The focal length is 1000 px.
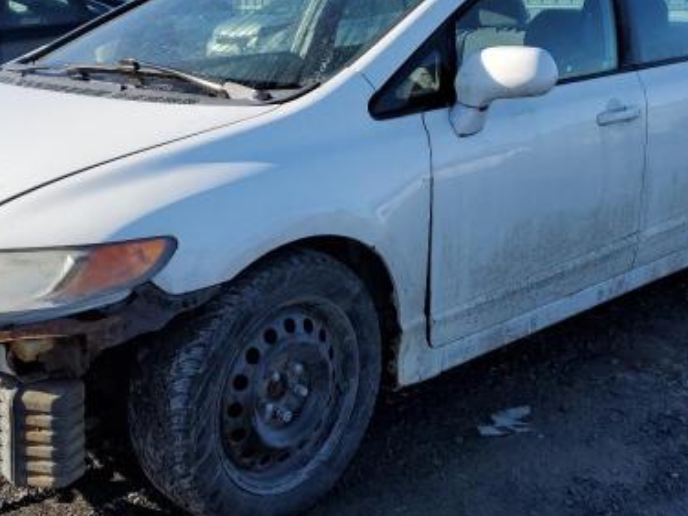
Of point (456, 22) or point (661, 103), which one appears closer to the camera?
point (456, 22)

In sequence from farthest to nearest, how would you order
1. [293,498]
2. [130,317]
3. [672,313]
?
[672,313], [293,498], [130,317]

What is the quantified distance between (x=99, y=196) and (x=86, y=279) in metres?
0.23

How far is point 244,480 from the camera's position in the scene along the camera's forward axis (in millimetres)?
2840

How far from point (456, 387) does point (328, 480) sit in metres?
1.06

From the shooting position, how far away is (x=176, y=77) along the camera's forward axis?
3.27 m

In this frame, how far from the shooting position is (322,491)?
9.95 feet

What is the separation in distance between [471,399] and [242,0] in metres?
1.77

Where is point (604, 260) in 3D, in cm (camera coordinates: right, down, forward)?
(101, 1, 397)

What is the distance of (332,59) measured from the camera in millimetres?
3172

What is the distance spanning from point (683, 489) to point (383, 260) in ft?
4.04

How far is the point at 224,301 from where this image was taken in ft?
8.55

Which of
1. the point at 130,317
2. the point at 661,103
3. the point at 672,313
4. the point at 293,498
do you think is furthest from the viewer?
the point at 672,313

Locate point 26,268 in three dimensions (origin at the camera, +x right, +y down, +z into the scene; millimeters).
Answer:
(-761, 24, 2343)

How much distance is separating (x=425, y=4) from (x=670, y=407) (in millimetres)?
1800

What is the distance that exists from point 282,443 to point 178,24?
1.74 meters

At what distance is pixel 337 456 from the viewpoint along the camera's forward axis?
121 inches

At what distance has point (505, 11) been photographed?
3.62 m

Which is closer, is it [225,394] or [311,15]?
[225,394]

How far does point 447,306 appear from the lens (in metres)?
3.29

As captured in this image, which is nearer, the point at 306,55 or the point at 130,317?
the point at 130,317

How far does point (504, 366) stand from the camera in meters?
4.17

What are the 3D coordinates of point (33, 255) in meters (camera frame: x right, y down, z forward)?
(-0.75, -0.01, 2.35)
